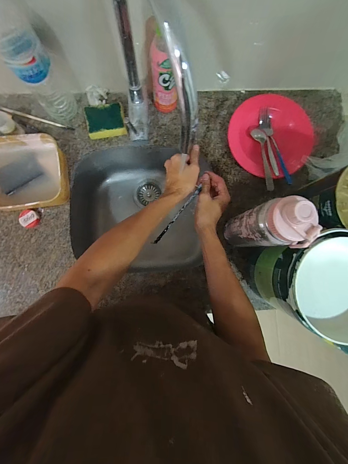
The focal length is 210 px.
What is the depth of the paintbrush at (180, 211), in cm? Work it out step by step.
Edge pixels: (201, 185), (155, 244)
True size across the view ≈ 20.0 cm
Size in pixels = √((201 - 155)² + (244 - 185)²) = 75 px
Depth = focal length · true size / size in pixels = 210 · 20.0 / 75 = 56.0 cm
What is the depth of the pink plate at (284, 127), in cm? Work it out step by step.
Edge pixels: (227, 136), (315, 136)
True size across the view ≈ 23.1 cm
Size in pixels = 315 - 227 = 88 px
Depth = focal length · true size / size in pixels = 210 · 23.1 / 88 = 55.1 cm
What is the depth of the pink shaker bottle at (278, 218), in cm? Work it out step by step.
Edge pixels: (224, 227), (321, 227)
True size across the view ≈ 17.7 cm
Size in pixels = 321 - 224 = 97 px
Depth = focal length · true size / size in pixels = 210 · 17.7 / 97 = 38.3 cm
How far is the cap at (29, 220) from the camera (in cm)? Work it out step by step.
Edge pixels: (18, 219), (40, 219)
True size across the view ≈ 5.5 cm
Size in pixels = 40 - 18 = 22 px
Depth = focal length · true size / size in pixels = 210 · 5.5 / 22 = 52.5 cm
